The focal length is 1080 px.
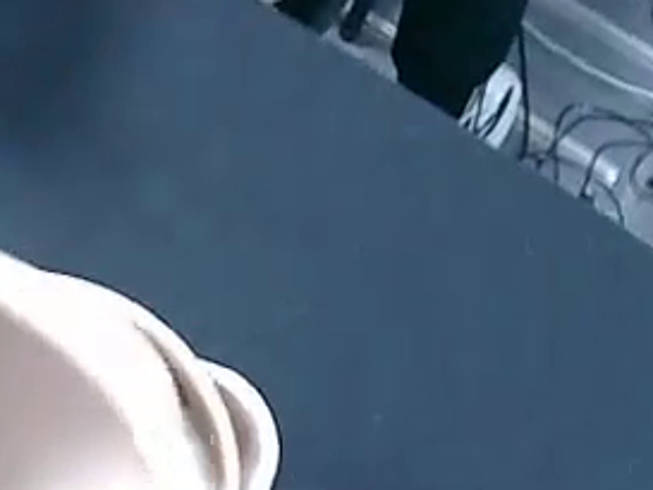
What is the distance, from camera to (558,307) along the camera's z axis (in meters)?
0.456

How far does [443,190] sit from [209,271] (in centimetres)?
11.2

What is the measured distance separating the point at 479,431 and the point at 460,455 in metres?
0.014

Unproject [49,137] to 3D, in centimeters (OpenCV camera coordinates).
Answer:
(-10.3, -4.0, 40.0)

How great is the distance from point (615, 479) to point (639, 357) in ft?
0.183

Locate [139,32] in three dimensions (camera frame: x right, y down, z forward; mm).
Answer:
(-74, -84, 437)

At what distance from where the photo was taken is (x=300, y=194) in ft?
1.429

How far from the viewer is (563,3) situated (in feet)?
4.897

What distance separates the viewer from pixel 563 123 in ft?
4.589

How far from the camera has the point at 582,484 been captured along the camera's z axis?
1.384 ft

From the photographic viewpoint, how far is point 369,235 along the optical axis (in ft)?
1.444

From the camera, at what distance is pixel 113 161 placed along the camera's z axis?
40.5 cm

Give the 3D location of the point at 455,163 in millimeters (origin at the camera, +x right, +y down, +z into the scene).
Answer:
(53, -33, 467)

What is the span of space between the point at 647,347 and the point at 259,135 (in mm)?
181

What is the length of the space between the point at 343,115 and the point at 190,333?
4.78 inches

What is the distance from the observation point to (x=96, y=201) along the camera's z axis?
394 mm

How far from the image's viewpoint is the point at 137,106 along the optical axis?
421 millimetres

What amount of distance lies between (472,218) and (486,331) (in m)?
0.049
